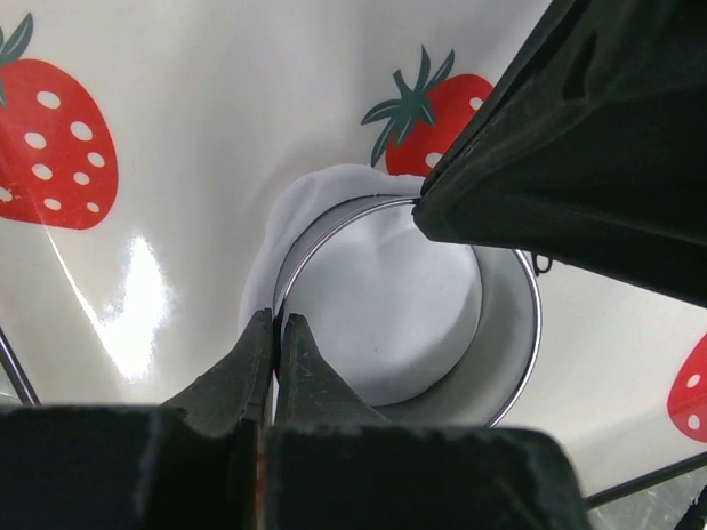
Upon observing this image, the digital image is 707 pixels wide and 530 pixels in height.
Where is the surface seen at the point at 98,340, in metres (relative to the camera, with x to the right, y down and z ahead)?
(-0.085, 0.025, 0.157)

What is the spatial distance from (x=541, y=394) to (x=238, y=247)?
0.134 metres

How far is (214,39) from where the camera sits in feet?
0.476

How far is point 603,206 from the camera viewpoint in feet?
0.321

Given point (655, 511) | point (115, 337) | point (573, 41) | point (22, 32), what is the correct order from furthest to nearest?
point (655, 511)
point (115, 337)
point (22, 32)
point (573, 41)

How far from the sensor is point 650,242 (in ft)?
0.349

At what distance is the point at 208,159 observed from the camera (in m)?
0.152

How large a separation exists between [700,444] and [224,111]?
0.245 m

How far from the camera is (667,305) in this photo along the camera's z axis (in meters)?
0.208

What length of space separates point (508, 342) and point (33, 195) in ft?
0.523

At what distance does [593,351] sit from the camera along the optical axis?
0.205 metres

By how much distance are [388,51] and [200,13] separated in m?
0.059

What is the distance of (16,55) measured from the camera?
0.133 m

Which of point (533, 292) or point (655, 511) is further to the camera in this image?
point (655, 511)

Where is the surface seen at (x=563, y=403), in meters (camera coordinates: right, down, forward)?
(0.085, 0.056, 0.208)

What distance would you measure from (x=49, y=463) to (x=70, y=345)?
0.146m

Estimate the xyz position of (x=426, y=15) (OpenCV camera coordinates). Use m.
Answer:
(0.023, -0.079, 0.159)

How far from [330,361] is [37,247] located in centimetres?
10.2

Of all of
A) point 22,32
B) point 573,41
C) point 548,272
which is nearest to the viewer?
point 573,41

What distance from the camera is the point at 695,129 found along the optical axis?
74 mm

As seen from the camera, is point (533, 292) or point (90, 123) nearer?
point (90, 123)

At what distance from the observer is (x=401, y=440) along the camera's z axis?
0.109 feet

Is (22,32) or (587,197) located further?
(22,32)
